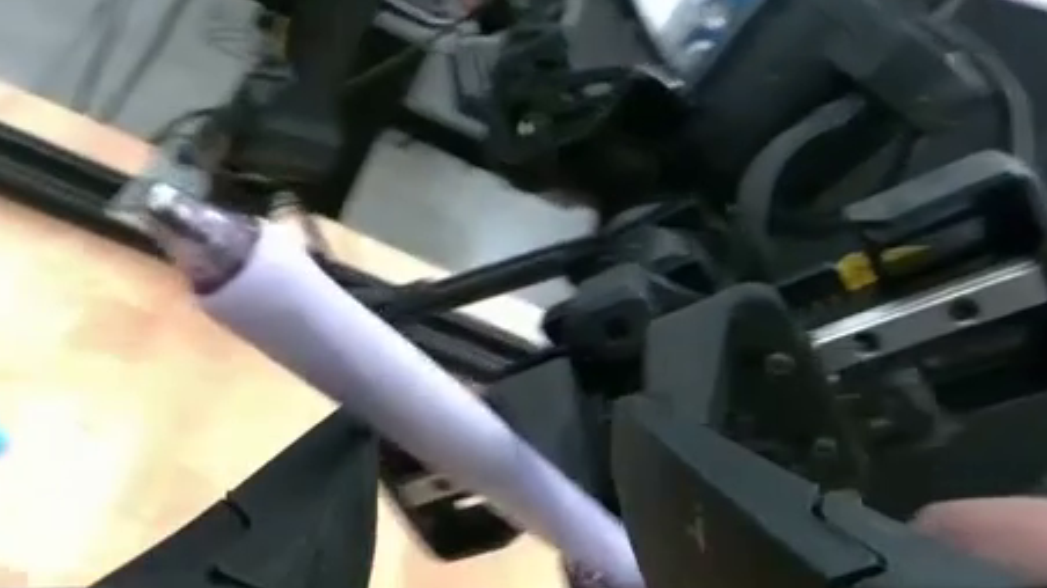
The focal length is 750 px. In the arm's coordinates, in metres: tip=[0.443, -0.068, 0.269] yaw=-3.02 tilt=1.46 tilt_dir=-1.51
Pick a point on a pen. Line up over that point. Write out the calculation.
Pen: at (369, 369)
Spot straight below the gripper: below the image
Error right in the image ≈ -0.022 m
Error up in the image ≈ -0.010 m (measured in the arm's xy plane; from this camera angle, the point appears above the landing spot)
Image right, in the arm's axes = (cos(yaw), sin(yaw)) = (cos(-3.02), sin(-3.02)) = (-0.993, -0.121)
Image up, in the arm's axes = (-sin(yaw), cos(yaw)) = (0.121, -0.993)
Move = error right × image right + error up × image up = -0.022 × (-0.993, -0.121) + (-0.010) × (0.121, -0.993) = (0.021, 0.013) m
Goal = tip + move = (0.443, -0.068) + (0.021, 0.013) = (0.464, -0.055) m
Length of the move = √(0.021² + 0.013²) = 0.025 m
Lined up before moving (within 0.02 m)? 0.025 ≥ 0.02, so no
